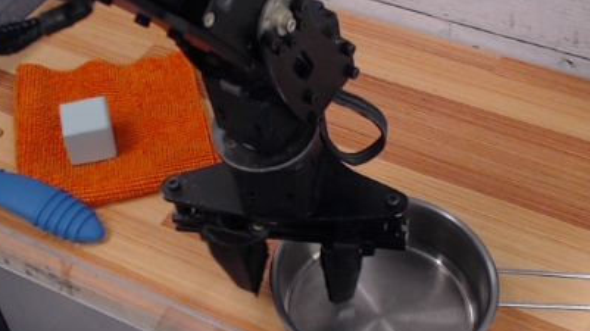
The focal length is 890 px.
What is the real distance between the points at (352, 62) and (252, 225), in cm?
9.4
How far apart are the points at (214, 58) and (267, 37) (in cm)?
4.5
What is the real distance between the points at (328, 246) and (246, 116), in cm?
8.4
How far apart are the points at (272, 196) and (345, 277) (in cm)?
5.8
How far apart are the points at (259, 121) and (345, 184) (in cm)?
7.1
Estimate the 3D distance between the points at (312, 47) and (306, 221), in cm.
9.0
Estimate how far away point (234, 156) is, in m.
0.318
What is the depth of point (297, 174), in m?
0.329
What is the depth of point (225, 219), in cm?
37.4
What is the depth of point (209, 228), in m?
0.373
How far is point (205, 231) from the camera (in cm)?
37.2
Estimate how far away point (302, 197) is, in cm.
34.1
